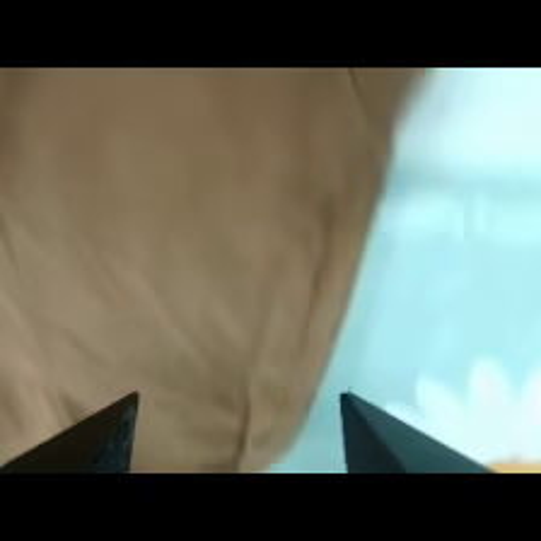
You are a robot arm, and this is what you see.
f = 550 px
point (476, 353) depth (from camera) (cm): 20.0
closer to viewer point (472, 167) vs point (170, 199): point (472, 167)
farther from camera (point (438, 85) vs point (300, 278)): point (300, 278)
point (298, 414) depth from viewpoint (cm): 25.4
